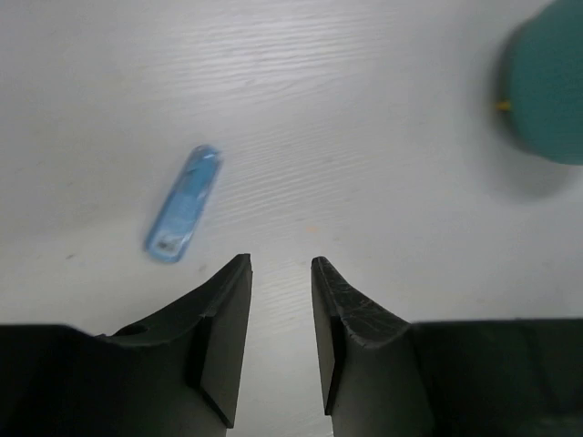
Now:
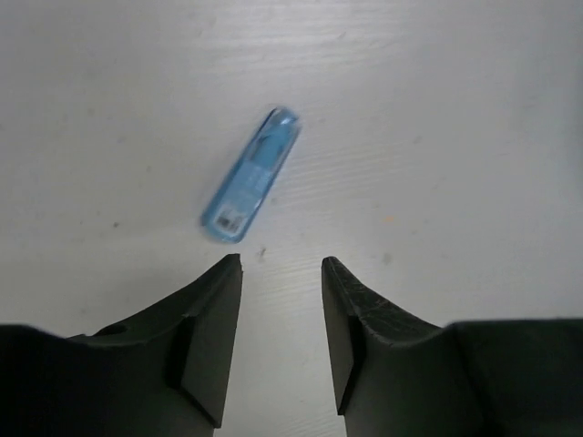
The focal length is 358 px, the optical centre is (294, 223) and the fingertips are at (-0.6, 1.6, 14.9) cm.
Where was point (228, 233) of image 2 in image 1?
[167, 255]
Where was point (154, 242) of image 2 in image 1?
[104, 269]
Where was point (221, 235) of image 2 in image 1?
[162, 257]
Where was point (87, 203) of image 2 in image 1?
[40, 240]
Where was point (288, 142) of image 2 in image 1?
[213, 173]
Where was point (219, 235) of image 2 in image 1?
[160, 257]
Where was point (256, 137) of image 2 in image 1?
[185, 172]
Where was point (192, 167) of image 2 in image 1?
[132, 201]
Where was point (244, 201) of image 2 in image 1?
[179, 226]
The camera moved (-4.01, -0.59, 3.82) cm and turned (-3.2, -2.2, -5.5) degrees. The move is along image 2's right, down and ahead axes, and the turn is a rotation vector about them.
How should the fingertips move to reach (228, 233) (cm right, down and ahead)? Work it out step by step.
Same point in image 1: (167, 255)
Lens distortion: small
Without the rotation = (167, 255) rotated by (3.2, 2.2, 5.5) degrees = (181, 223)
Shift in x = 181 - 228 = -47 px
Pixels from centre = 181 - 294 = -113 px
Depth = (focal length * move right - pixels from centre * move ahead) / shift = (358 * (-4.01) - (-113) * 3.82) / (-47) = (-1435.58 - (-431.66)) / (-47) = -1003.92 / (-47) = 21.4 cm
Right of the camera = (x - centre x) * depth / focal length = (228 - 294) * 21.4 / 358 = -3.9 cm
Down from the camera = (y - centre y) * depth / focal length = (233 - 223) * 21.4 / 358 = 0.6 cm
From the fingertips = (right, down, depth) - fingertips = (-3.9, 0.6, 21.4) - (-0.6, 1.6, 14.9) = (-3.3, -1.0, 6.5) cm
Would closing now pinch that exact spot? no
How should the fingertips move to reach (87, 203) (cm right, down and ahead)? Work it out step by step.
Same point in image 1: (40, 240)
Lens distortion: small
Without the rotation = (40, 240) rotated by (3.2, 2.2, 5.5) degrees = (60, 197)
Shift in x = 60 - 87 = -27 px
Pixels from centre = 60 - 294 = -234 px
Depth = (focal length * move right - pixels from centre * move ahead) / shift = (358 * (-4.01) - (-234) * 3.82) / (-27) = (-1435.58 - (-893.88)) / (-27) = -541.7 / (-27) = 20.1 cm
Right of the camera = (x - centre x) * depth / focal length = (87 - 294) * 20.1 / 358 = -11.6 cm
Down from the camera = (y - centre y) * depth / focal length = (203 - 223) * 20.1 / 358 = -1.1 cm
From the fingertips = (right, down, depth) - fingertips = (-11.6, -1.1, 20.1) - (-0.6, 1.6, 14.9) = (-11.0, -2.7, 5.2) cm
Would closing now pinch that exact spot? no
